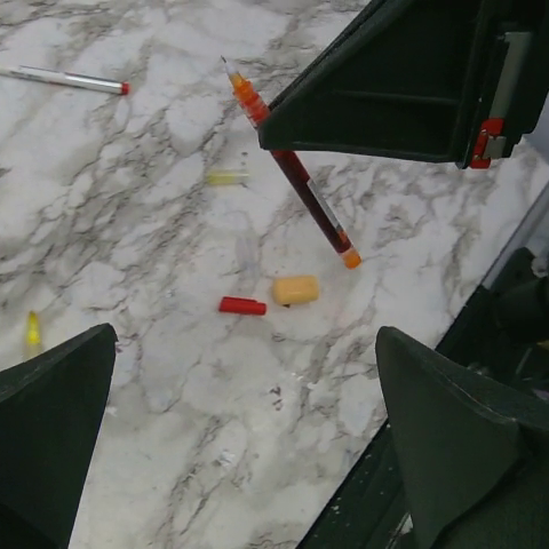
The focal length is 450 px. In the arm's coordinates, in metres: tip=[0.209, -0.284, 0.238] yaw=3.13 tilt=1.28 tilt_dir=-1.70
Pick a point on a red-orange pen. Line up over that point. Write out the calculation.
Red-orange pen: pixel (255, 108)
Where the gripper would land: (153, 406)
Error right in the picture ≈ 0.004 m
Error up in the picture ≈ 0.101 m
Picture right, in the arm's axes = (cos(yaw), sin(yaw)) = (cos(3.13), sin(3.13)) = (-1.000, 0.012)
Picture up, in the arm's axes = (-sin(yaw), cos(yaw)) = (-0.012, -1.000)
Move = error right · picture right + error up · picture up = 0.004 · (-1.000, 0.012) + 0.101 · (-0.012, -1.000) = (-0.005, -0.101) m
Target = tip + move = (0.209, -0.284) + (-0.005, -0.101) = (0.204, -0.385) m
Distance to move = √((-0.005)² + (-0.101)²) = 0.101 m
Already lined up (within 0.02 m)? 0.101 ≥ 0.02, so no
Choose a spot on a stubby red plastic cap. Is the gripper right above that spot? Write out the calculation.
Stubby red plastic cap: pixel (240, 305)
Where the gripper would land: (153, 406)
Error right in the picture ≈ 0.064 m
Error up in the picture ≈ 0.085 m
Picture right, in the arm's axes = (cos(yaw), sin(yaw)) = (cos(3.13), sin(3.13)) = (-1.000, 0.012)
Picture up, in the arm's axes = (-sin(yaw), cos(yaw)) = (-0.012, -1.000)
Move = error right · picture right + error up · picture up = 0.064 · (-1.000, 0.012) + 0.085 · (-0.012, -1.000) = (-0.065, -0.084) m
Target = tip + move = (0.209, -0.284) + (-0.065, -0.084) = (0.144, -0.368) m
Distance to move = √((-0.065)² + (-0.084)²) = 0.106 m
Lined up (within 0.02 m)? 0.106 ≥ 0.02, so no
